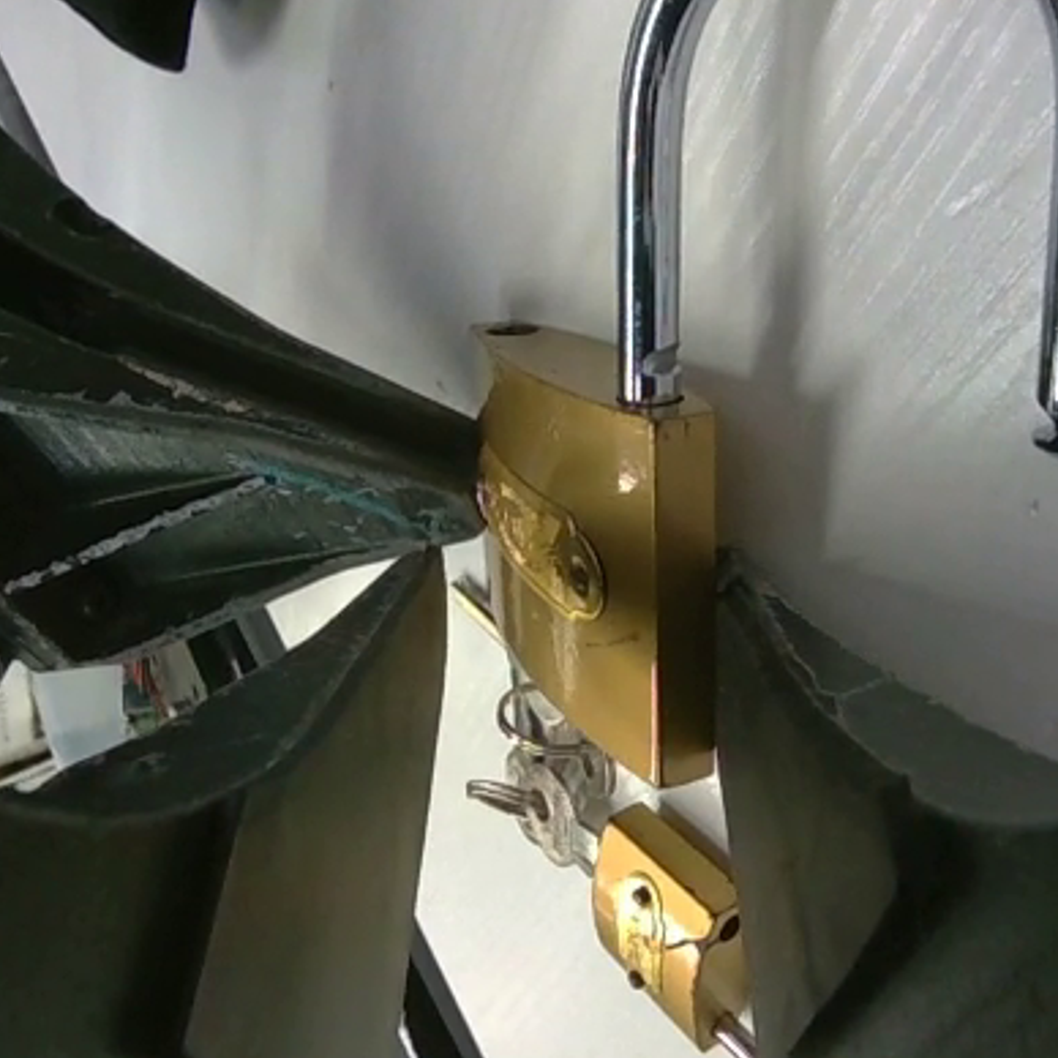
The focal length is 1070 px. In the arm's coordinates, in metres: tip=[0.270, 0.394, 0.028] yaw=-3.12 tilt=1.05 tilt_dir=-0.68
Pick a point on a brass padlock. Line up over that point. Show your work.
Brass padlock: at (593, 475)
Where the gripper would land: (573, 568)
Offset right in the image ≈ 0.008 m
Offset up in the image ≈ 0.017 m
Image right, in the arm's axes = (cos(yaw), sin(yaw)) = (cos(-3.12), sin(-3.12)) = (-1.000, -0.022)
Image up, in the arm's axes = (-sin(yaw), cos(yaw)) = (0.022, -1.000)
Move = offset right * image right + offset up * image up = 0.008 * (-1.000, -0.022) + 0.017 * (0.022, -1.000) = (-0.008, -0.017) m
New position = tip + move = (0.270, 0.394) + (-0.008, -0.017) = (0.262, 0.377) m
Distance to move = sqrt((-0.008)^2 + (-0.017)^2) = 0.019 m
Lined up before moving (within 0.02 m)? 0.019 < 0.02, so yes
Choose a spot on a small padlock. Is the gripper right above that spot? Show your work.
Small padlock: at (661, 914)
Where the gripper would land: (573, 568)
Offset right in the image ≈ 0.010 m
Offset up in the image ≈ -0.056 m
Image right, in the arm's axes = (cos(yaw), sin(yaw)) = (cos(-3.12), sin(-3.12)) = (-1.000, -0.022)
Image up, in the arm's axes = (-sin(yaw), cos(yaw)) = (0.022, -1.000)
Move = offset right * image right + offset up * image up = 0.010 * (-1.000, -0.022) + (-0.056) * (0.022, -1.000) = (-0.011, 0.056) m
New position = tip + move = (0.270, 0.394) + (-0.011, 0.056) = (0.259, 0.450) m
Distance to move = sqrt((-0.011)^2 + 0.056^2) = 0.057 m
Lined up (within 0.02 m)? 0.057 >= 0.02, so no
